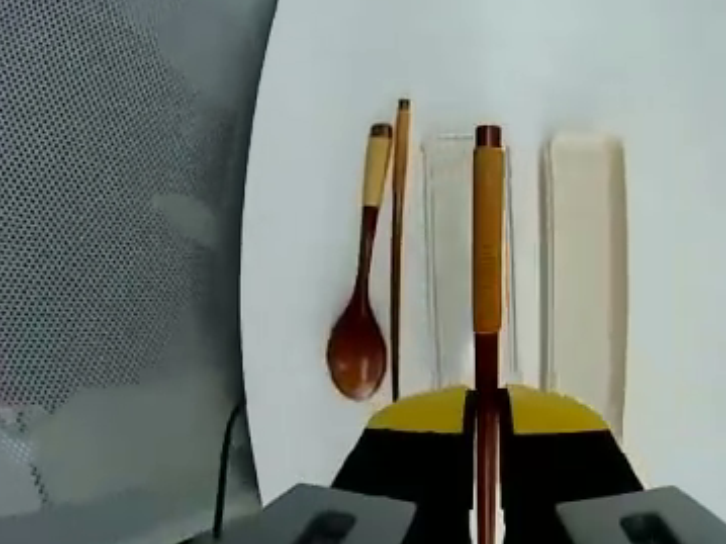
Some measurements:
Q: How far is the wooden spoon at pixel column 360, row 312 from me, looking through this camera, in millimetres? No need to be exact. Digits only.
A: 274
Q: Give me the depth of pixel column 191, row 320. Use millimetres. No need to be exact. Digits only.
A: 314
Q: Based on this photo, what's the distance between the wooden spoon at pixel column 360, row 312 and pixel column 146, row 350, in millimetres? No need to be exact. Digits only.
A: 163
